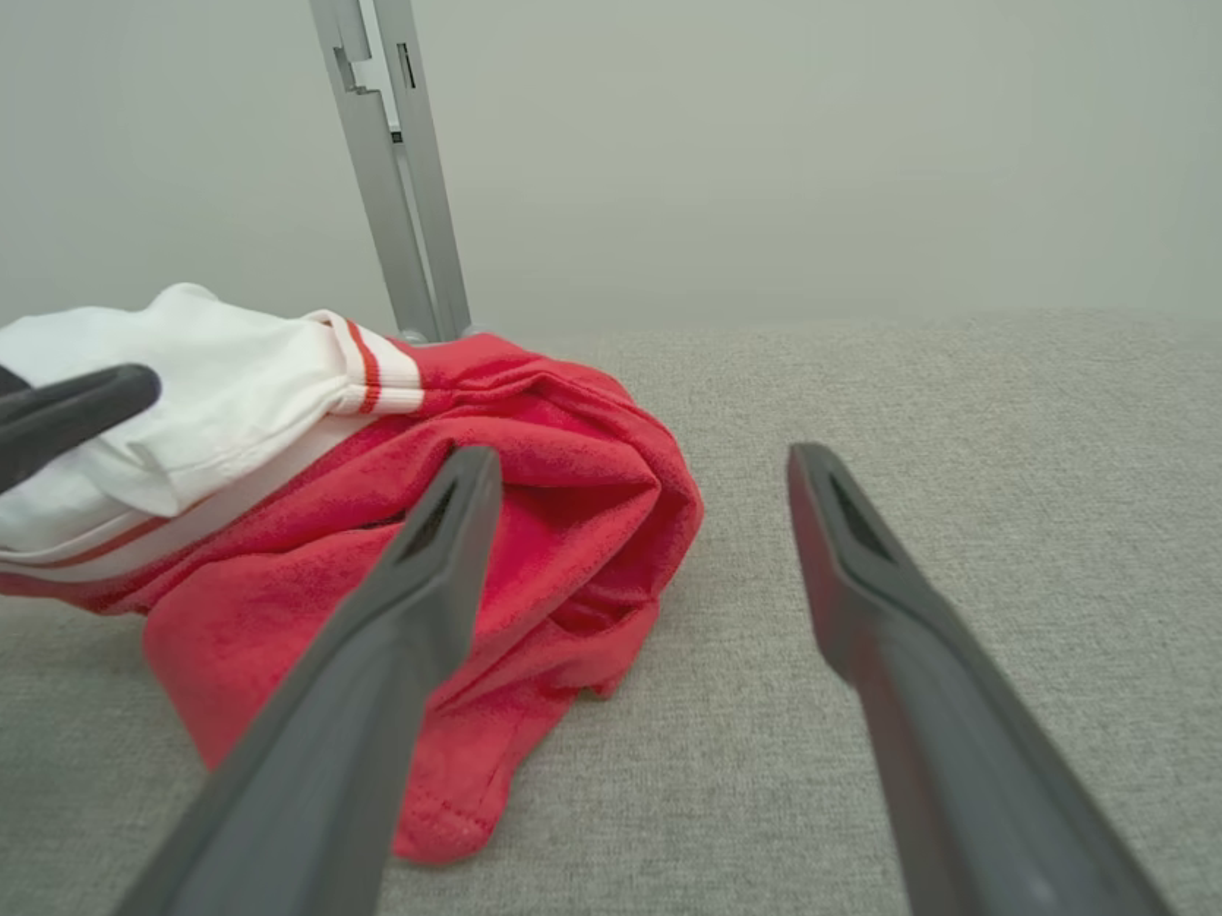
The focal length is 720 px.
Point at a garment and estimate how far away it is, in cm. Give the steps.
Location: (236, 569)
Edge pixels: (189, 730), (473, 336)
Span in pixels = sqrt((473 - 189)^2 + (730 - 336)^2) = 486 px
Actual span ≈ 12.6 cm
Distance = focal length * actual span / span in pixels = 720 * 12.6 / 486 = 18.7 cm
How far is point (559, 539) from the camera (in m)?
0.187
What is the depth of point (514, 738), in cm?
18.4
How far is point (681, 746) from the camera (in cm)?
19.0
